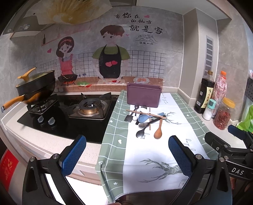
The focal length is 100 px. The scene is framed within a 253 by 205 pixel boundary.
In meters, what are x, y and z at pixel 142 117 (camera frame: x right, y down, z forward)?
(0.073, 0.049, 0.453)

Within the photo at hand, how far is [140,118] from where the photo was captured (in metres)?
0.444

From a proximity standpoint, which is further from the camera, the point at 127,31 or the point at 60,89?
the point at 60,89

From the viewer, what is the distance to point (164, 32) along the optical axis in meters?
0.500

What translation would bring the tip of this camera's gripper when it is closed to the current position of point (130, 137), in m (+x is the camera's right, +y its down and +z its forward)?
(0.015, 0.078, 0.212)

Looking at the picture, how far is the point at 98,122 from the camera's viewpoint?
0.407 m

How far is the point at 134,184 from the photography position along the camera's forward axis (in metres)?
0.191

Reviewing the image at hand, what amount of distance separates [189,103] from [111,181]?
60.4 centimetres

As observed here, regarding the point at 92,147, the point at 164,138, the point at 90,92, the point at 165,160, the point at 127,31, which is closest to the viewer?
the point at 165,160

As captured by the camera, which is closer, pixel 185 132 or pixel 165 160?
pixel 165 160

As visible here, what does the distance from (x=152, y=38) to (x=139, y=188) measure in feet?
2.565

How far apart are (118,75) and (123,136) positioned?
48.6 centimetres

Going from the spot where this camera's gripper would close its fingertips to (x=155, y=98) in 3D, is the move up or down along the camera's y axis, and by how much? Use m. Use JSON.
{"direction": "up", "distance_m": 0.078}

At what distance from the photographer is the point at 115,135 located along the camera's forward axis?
13.02 inches

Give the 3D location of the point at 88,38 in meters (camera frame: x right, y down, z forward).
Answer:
(-0.282, -0.502, 0.540)

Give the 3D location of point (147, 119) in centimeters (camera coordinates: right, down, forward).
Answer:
(9.9, 5.8, 44.8)

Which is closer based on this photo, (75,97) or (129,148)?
(129,148)

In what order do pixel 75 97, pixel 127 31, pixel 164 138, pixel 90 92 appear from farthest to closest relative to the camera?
pixel 90 92
pixel 75 97
pixel 127 31
pixel 164 138

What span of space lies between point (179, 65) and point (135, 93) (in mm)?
443

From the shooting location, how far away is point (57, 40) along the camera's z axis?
51.8 centimetres

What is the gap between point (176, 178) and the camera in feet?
0.615

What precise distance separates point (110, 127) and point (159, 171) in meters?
0.233

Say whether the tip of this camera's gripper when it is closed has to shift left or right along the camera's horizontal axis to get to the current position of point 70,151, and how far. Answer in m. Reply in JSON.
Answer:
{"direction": "left", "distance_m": 0.052}

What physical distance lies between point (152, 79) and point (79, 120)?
56.2cm

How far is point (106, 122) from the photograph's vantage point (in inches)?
16.16

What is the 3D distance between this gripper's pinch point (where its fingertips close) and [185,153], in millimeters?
82

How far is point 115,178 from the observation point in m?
0.211
